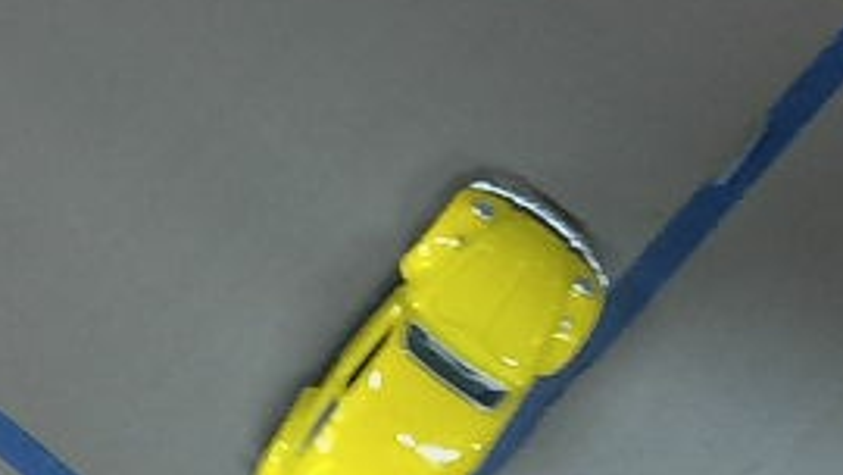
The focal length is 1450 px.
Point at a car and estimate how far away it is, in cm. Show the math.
Location: (501, 285)
Edges: (356, 328), (498, 441)
Span in the image = √((498 - 356)² + (441 - 328)²) = 181 px
Real span ≈ 4.5 cm
Distance from the camera = focal length · real span / span in the image = 1450 · 4.5 / 181 = 36.0 cm
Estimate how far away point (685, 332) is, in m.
0.36
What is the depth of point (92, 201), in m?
0.36
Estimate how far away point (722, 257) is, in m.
0.35
